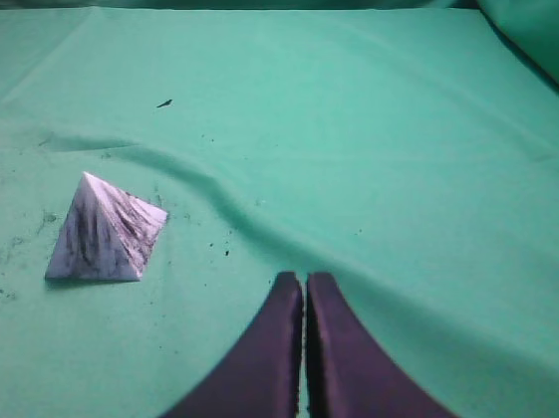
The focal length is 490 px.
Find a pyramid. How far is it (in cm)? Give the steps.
Position in the image: (110, 231)
Edge pixels: (90, 279), (126, 192)
Apparent size = sqrt((126 - 90)^2 + (279 - 192)^2) = 94 px
True size ≈ 5.7 cm
Distance = focal length * true size / apparent size = 490 * 5.7 / 94 = 29.7 cm
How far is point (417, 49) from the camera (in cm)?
56.3
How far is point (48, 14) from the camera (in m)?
0.668
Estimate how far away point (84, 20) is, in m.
0.647
